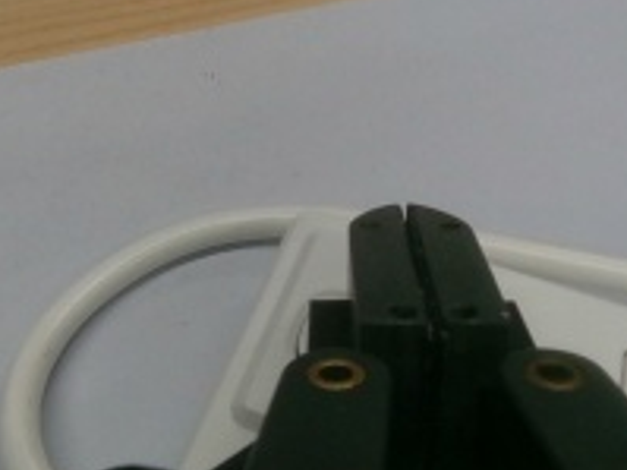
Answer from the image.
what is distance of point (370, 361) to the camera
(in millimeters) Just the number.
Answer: 73
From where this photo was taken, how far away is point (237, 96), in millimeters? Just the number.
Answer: 180
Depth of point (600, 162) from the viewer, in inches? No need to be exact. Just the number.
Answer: 7
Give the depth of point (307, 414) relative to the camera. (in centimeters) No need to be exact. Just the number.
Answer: 7
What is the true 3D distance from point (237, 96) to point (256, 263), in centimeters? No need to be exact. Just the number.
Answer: 5
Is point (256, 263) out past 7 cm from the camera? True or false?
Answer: True.
